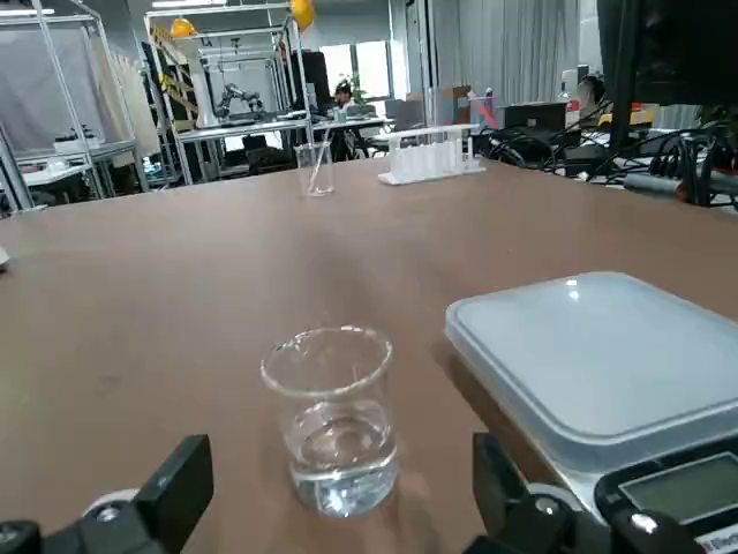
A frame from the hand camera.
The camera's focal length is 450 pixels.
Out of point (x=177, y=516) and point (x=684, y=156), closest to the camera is point (x=177, y=516).
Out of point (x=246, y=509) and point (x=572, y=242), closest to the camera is point (x=246, y=509).
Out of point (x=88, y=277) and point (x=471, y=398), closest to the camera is point (x=471, y=398).
